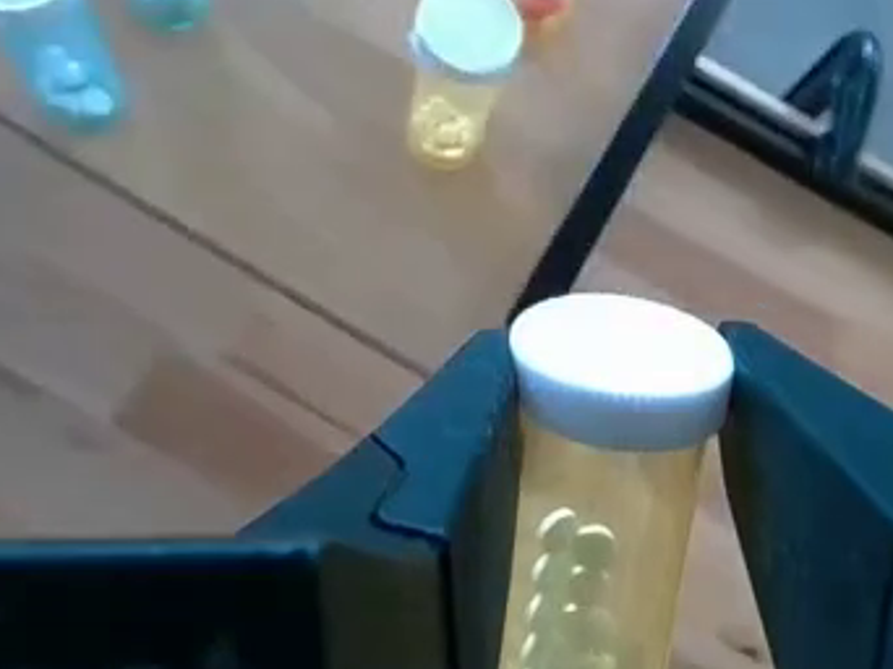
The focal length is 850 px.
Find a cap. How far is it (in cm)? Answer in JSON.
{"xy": [466, 22], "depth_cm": 29.0}
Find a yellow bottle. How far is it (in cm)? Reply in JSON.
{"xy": [622, 361], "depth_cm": 9.5}
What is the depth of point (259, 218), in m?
0.391
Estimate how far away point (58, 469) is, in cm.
33.6
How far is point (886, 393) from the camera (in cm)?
43.8
